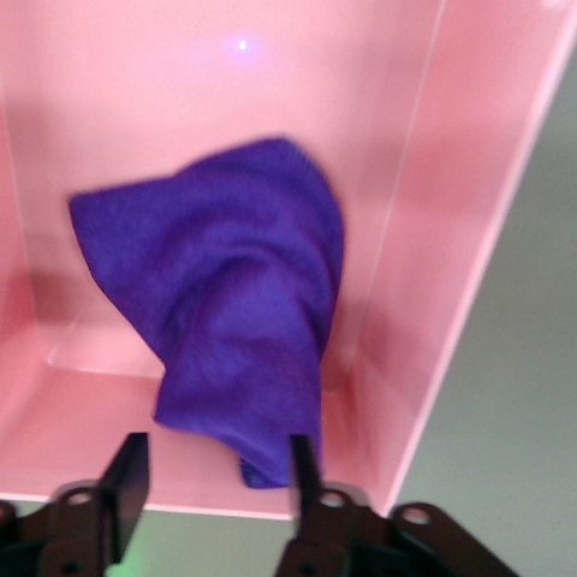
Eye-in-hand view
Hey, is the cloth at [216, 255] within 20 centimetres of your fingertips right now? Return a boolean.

True

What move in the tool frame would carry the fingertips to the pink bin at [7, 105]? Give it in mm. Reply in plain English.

The hand-frame displacement from the fingertips to the pink bin at [7, 105] is 119 millimetres left, 148 millimetres up and 101 millimetres forward.

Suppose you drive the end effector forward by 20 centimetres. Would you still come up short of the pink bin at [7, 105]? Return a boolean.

False

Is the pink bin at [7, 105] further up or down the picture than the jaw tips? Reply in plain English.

The pink bin at [7, 105] is further up in the picture.

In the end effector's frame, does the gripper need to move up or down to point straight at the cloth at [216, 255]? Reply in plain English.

For pointing at the cloth at [216, 255], the required vertical shift in the tool frame is up.

